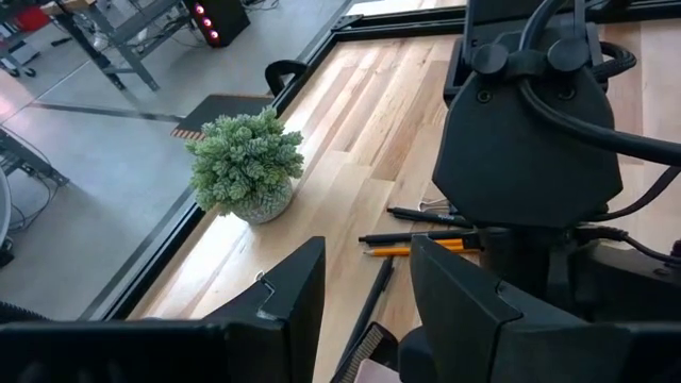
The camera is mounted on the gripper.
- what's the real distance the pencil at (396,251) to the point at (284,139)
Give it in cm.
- Approx. 18.7 centimeters
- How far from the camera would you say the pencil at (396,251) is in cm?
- Approx. 38.9 centimeters
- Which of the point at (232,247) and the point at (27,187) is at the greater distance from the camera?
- The point at (27,187)
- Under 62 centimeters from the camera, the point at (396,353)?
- Yes
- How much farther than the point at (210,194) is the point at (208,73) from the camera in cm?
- Approx. 264.2 centimeters
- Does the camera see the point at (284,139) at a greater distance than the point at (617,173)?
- Yes
